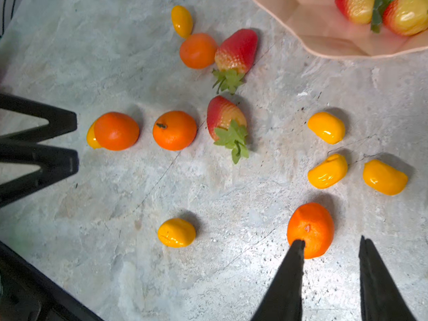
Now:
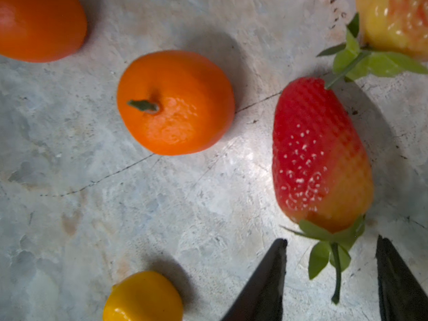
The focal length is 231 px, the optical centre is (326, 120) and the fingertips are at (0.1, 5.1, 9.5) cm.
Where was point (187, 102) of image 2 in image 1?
[177, 123]
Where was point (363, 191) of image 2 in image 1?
[239, 118]
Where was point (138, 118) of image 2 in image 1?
[160, 133]
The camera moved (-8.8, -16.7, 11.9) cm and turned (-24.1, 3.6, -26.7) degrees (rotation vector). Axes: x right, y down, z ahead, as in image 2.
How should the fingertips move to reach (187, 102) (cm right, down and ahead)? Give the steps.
Same point in image 1: (177, 123)
Lens distortion: small
Corrected for the turn = (177, 123) rotated by (24.1, -3.6, 26.7) degrees = (172, -69)
Parallax in y = -69 - 102 = -171 px
Pixels from centre = -69 - 120 = -189 px
Depth = (focal length · move down - pixels from centre · move ahead) / parallax = (231 · (-16.7) - (-189) · 11.9) / (-171) = (-3857.7 - (-2249.1)) / (-171) = -1608.6 / (-171) = 9.4 cm
Right of the camera = (x - centre x) · depth / focal length = (187 - 326) · 9.4 / 231 = -5.7 cm
Down from the camera = (y - centre y) · depth / focal length = (102 - 120) · 9.4 / 231 = -0.7 cm
From the fingertips = (right, down, depth) - fingertips = (-5.7, -0.7, 9.4) - (0.1, 5.1, 9.5) = (-5.8, -5.8, -0.1) cm
Between the fingers? no
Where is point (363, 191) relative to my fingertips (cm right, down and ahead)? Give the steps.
Same point in image 1: (239, 118)
Lens distortion: small
Corrected for the turn = (239, 118) rotated by (24.1, -3.6, 26.7) degrees = (246, -36)
Parallax in y = -36 - 191 = -227 px
Pixels from centre = -36 - 120 = -156 px
Depth = (focal length · move down - pixels from centre · move ahead) / parallax = (231 · (-16.7) - (-156) · 11.9) / (-227) = (-3857.7 - (-1856.4)) / (-227) = -2001.3 / (-227) = 8.8 cm
Right of the camera ≈ 1.4 cm
Down from the camera ≈ 2.5 cm
From the fingertips = (right, down, depth) - fingertips = (1.4, 2.5, 8.8) - (0.1, 5.1, 9.5) = (1.3, -2.6, -0.7) cm
Between the fingers? no
